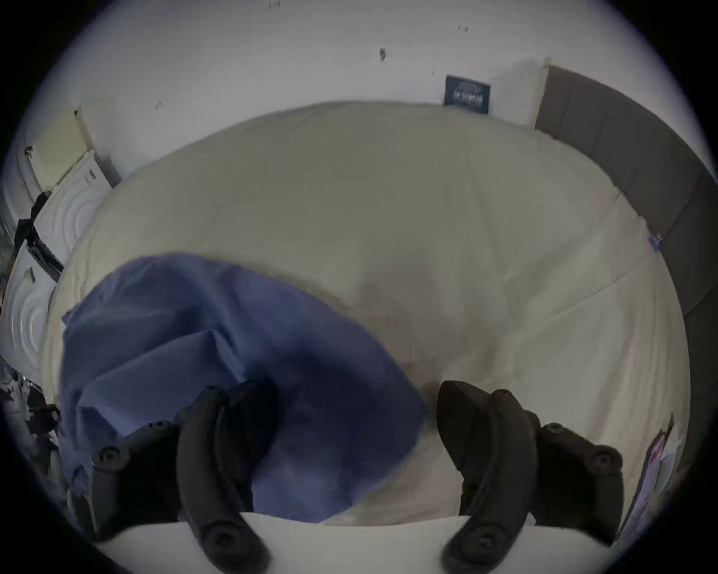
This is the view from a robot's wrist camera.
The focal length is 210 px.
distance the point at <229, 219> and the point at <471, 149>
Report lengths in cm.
34.8 cm.
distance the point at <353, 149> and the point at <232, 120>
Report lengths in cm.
75.5 cm.
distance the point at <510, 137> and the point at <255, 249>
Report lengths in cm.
53.3 cm.
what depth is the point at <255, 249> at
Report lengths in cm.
16.6 cm.
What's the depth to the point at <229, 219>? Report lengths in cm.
19.4 cm.
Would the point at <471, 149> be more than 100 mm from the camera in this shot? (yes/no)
Yes.
